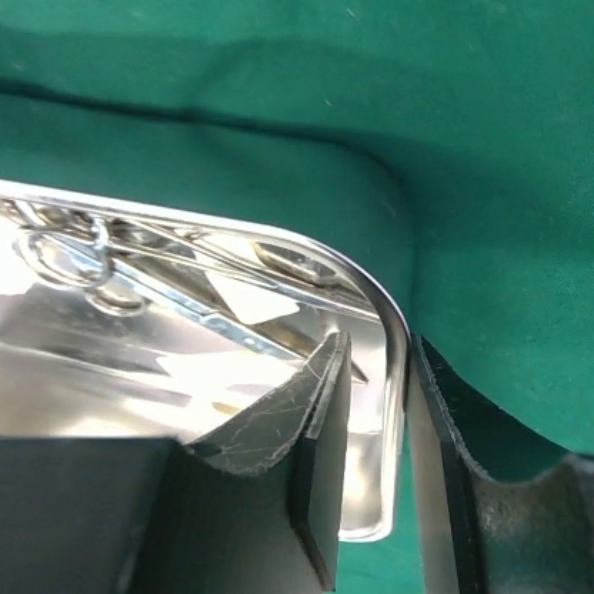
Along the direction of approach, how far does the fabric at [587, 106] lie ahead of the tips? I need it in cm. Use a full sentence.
The approach depth from the fingertips to the fabric at [587, 106] is about 2.8 cm.
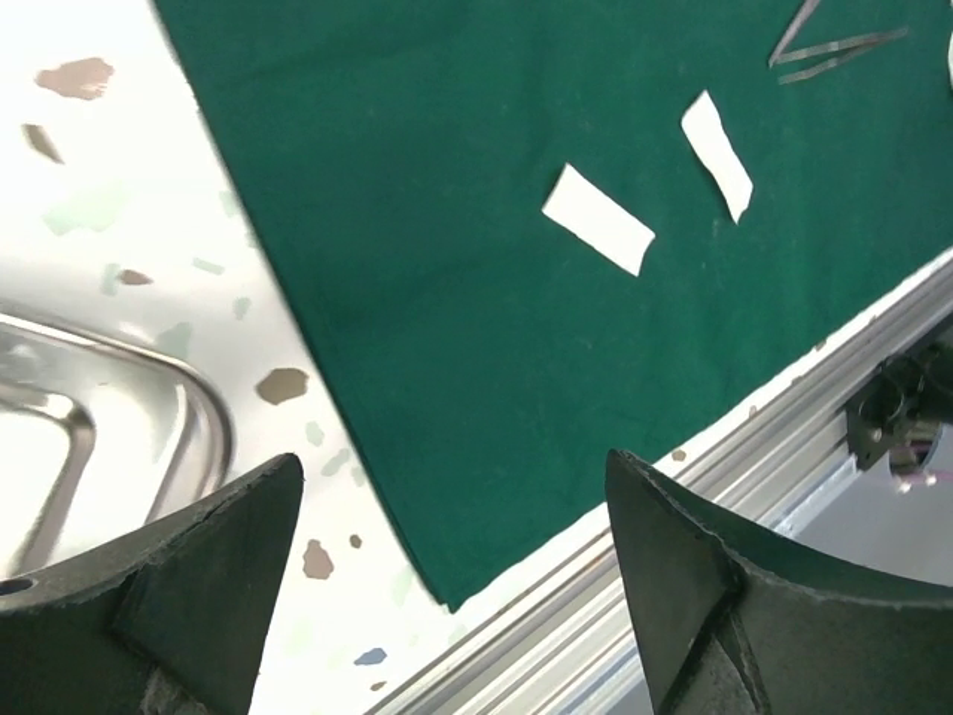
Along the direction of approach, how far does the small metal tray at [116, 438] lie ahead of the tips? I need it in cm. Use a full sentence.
The approach depth from the fingertips to the small metal tray at [116, 438] is about 3.2 cm.
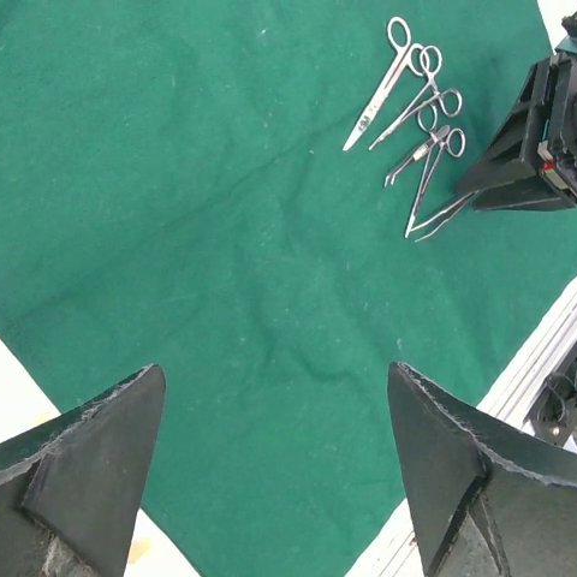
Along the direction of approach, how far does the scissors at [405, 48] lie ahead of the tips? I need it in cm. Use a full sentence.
The approach depth from the fingertips to the scissors at [405, 48] is about 34.4 cm.
